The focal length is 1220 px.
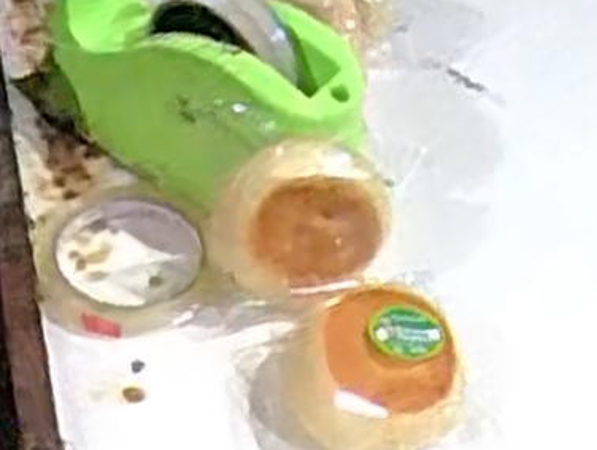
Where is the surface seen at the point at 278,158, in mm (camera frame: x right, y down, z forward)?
(-9, -32, 591)

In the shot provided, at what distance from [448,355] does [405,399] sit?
0.031m

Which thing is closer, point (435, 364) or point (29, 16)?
point (435, 364)

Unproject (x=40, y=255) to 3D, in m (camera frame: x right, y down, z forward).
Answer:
(-0.137, 0.016, 0.653)

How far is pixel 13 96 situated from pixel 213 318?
0.650 feet

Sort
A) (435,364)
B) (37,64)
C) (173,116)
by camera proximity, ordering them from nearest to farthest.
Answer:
(435,364), (173,116), (37,64)

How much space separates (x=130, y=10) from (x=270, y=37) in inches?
3.62

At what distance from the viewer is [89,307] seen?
24.94 inches

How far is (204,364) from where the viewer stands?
61.0 cm

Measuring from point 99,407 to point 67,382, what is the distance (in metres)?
0.021

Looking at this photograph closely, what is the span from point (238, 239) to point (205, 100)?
0.075m

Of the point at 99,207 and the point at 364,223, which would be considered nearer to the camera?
the point at 364,223

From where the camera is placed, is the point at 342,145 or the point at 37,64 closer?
the point at 342,145

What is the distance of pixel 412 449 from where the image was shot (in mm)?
574

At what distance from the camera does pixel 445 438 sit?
576 millimetres

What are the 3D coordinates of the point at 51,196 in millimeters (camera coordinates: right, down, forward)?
(-137, -16, 687)

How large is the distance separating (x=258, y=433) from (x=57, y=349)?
0.113 m

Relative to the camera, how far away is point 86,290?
643 mm

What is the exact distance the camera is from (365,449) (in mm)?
573

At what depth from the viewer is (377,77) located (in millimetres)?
755

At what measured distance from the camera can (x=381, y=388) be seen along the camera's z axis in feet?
1.896

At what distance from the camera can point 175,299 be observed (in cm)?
63.5

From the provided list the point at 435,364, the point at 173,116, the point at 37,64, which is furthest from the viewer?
the point at 37,64
